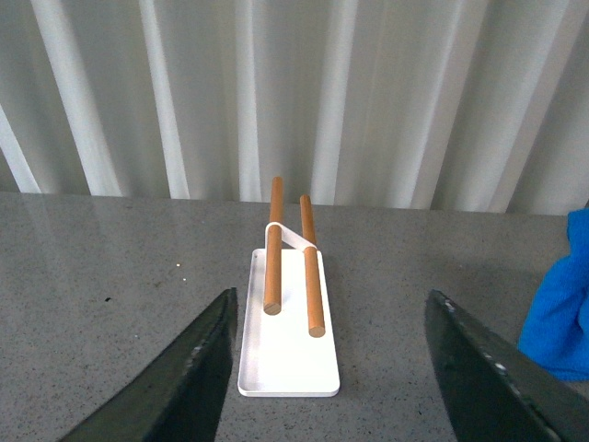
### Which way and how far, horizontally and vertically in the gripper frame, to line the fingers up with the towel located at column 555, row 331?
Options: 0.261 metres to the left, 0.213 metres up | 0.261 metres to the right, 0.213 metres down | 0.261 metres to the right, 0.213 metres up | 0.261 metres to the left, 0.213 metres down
0.261 metres to the right, 0.213 metres down

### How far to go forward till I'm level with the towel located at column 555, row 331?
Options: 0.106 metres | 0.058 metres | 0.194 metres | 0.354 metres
0.194 metres

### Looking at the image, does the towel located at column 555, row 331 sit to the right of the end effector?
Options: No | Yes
Yes

